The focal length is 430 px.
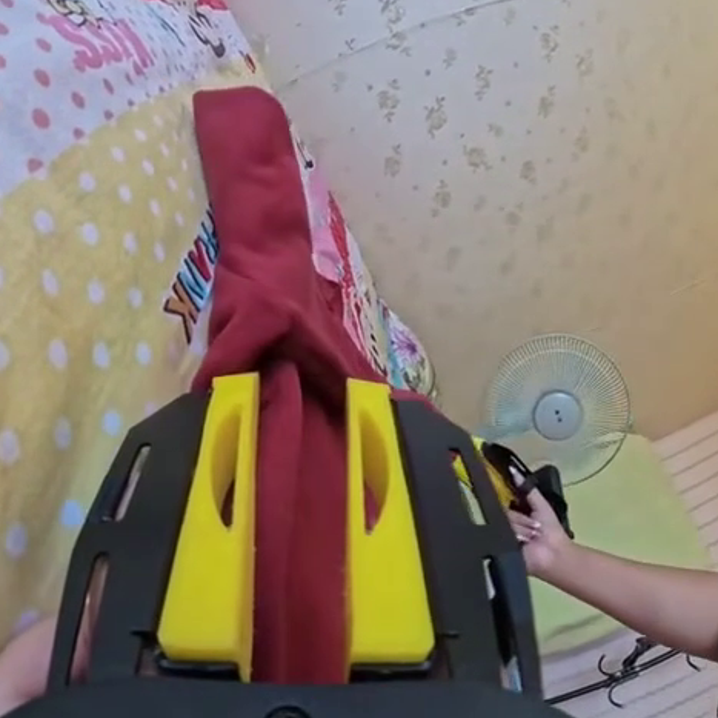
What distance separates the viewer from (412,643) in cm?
6.2

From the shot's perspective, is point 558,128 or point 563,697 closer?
point 558,128

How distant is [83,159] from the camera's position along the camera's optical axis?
6.65 inches

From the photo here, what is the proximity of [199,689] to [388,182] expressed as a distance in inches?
62.55

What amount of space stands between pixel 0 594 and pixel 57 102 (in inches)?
8.34

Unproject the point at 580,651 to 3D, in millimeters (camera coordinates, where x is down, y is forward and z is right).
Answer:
(1733, 2105, 1415)

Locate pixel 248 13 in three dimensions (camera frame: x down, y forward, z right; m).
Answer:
(-1.044, 1.041, -0.296)

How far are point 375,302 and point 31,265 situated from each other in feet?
4.731

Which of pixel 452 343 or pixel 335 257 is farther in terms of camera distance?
pixel 452 343

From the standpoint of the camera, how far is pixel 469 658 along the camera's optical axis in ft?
0.193

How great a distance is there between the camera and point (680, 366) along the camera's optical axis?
241.3cm

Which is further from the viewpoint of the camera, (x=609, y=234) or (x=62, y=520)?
(x=609, y=234)

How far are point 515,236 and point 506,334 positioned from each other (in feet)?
1.671

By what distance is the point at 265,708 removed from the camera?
45mm

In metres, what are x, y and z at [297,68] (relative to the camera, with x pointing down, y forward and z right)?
(-0.909, 1.181, -0.167)

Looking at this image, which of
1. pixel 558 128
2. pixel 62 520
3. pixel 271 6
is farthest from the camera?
pixel 558 128

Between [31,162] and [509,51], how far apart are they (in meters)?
1.582

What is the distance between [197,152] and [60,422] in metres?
0.271

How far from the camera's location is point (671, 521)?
7.505 feet

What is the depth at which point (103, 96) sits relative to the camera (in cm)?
19.9

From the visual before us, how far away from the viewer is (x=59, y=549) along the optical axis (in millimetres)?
95

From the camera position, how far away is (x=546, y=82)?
1297mm

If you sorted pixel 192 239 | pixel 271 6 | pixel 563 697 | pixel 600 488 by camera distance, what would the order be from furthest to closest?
pixel 600 488
pixel 563 697
pixel 271 6
pixel 192 239
